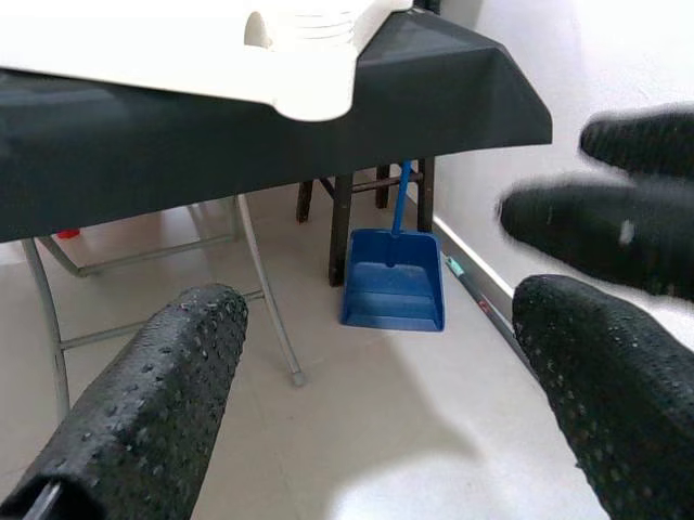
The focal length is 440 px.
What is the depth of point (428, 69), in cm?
42.9
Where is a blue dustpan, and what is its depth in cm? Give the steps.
Position in the image: (406, 276)
Endpoints: (392, 329), (399, 186)
Size in the image = sqrt((399 - 392)^2 + (329 - 186)^2) = 143 px
Physical size: about 34.6 cm
Distance from the camera = focal length * physical size / size in the image = 440 * 34.6 / 143 = 106.5 cm
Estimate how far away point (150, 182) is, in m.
0.38
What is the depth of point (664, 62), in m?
0.64
